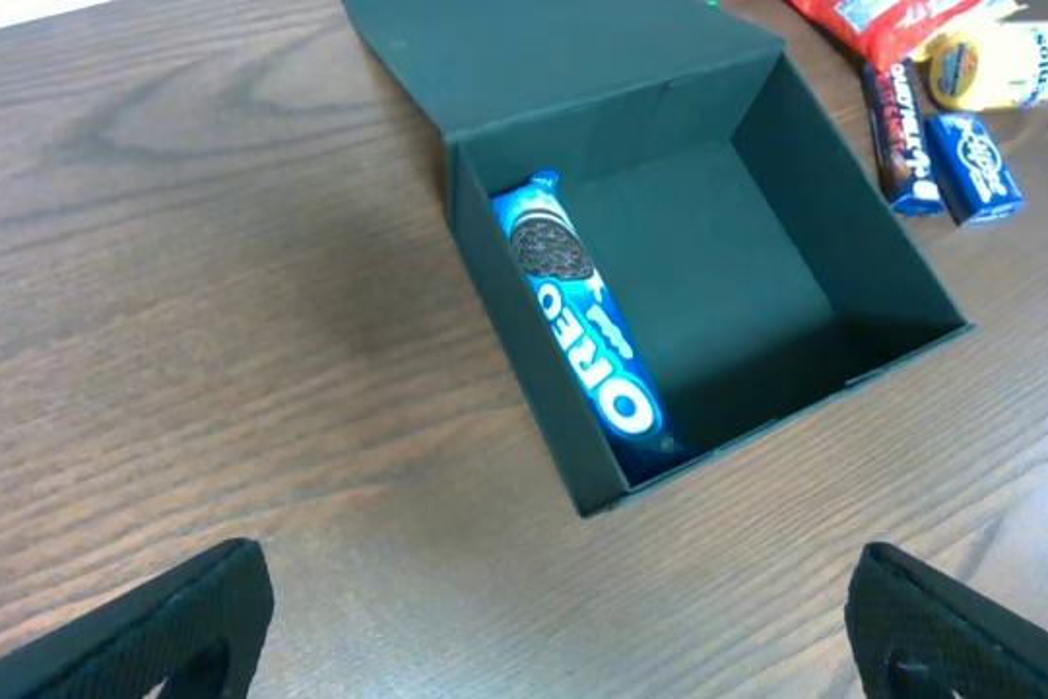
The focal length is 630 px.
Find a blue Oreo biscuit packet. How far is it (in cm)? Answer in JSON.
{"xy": [982, 193], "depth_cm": 40.6}
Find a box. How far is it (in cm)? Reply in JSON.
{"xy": [641, 96], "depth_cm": 33.7}
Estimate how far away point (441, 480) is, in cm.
31.9
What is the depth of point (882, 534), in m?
0.343
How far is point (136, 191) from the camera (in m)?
0.346
